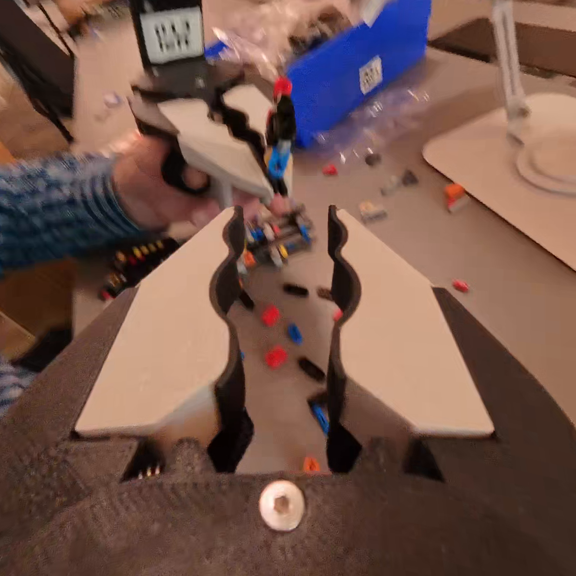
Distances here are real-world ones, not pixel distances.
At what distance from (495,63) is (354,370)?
22.66 inches

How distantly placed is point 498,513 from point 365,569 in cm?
1.9

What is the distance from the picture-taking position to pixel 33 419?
66 mm

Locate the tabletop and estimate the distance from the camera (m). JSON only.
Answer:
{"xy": [559, 338], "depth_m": 0.241}

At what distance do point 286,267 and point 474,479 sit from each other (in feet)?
0.947

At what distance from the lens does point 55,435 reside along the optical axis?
0.210 feet

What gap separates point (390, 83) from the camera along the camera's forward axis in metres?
0.498

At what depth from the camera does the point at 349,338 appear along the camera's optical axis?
81mm

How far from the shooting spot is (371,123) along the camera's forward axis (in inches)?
17.01

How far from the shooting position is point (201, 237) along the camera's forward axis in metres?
0.111

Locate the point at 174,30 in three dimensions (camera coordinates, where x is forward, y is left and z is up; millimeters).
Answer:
(230, 76, 173)

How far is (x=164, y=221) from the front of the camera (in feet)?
1.086

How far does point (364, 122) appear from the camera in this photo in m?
0.438

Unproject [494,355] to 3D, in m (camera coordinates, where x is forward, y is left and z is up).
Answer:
(0.078, -0.042, -0.013)

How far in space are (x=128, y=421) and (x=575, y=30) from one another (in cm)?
66.7
